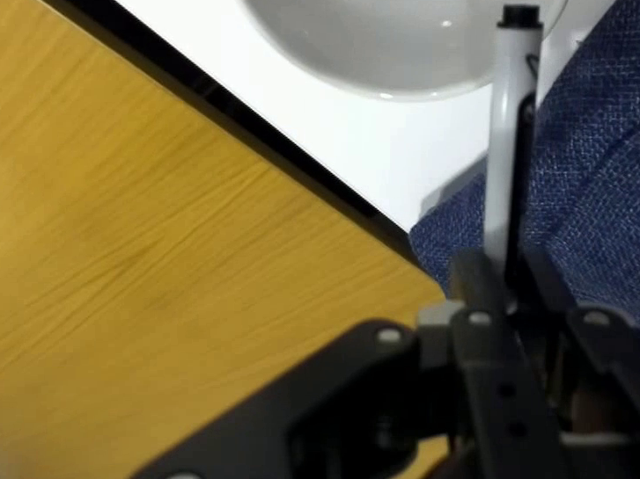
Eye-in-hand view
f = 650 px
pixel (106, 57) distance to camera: 40 cm
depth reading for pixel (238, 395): 81 cm
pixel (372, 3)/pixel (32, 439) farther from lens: pixel (32, 439)
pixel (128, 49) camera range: 40 cm
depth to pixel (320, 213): 48 cm
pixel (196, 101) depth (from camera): 42 cm
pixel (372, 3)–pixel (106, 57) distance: 19 cm
